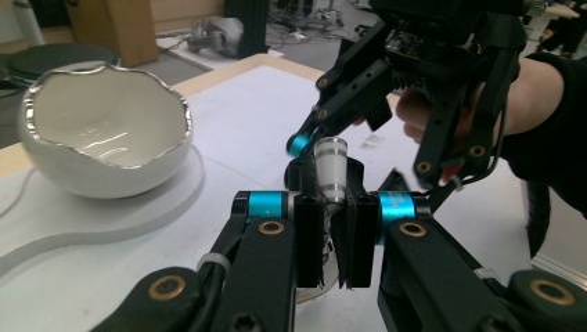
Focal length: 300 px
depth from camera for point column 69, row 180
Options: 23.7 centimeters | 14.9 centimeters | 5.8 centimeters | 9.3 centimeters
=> 23.7 centimeters
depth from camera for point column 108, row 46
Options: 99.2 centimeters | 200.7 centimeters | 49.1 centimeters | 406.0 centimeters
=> 200.7 centimeters
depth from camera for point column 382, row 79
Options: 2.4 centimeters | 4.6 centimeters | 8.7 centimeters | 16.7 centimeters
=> 16.7 centimeters
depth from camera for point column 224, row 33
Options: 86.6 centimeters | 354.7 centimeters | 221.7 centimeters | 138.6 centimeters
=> 221.7 centimeters
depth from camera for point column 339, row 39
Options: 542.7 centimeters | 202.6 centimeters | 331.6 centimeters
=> 331.6 centimeters
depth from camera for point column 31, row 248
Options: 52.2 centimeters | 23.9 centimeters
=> 23.9 centimeters
